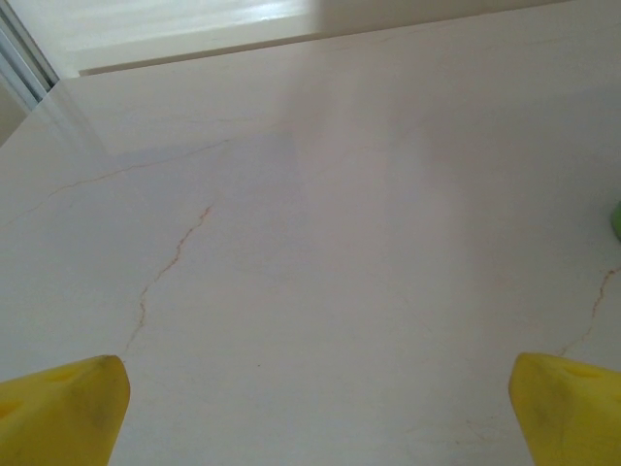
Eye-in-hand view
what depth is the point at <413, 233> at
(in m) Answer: 0.197
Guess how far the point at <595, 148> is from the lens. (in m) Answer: 0.218
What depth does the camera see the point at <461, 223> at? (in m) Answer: 0.196
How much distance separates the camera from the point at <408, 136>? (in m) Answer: 0.251
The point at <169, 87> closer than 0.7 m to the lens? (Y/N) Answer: Y
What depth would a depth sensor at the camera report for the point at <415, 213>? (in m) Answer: 0.206
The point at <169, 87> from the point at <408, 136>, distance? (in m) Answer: 0.232
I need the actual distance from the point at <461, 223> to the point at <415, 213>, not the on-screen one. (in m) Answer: 0.024
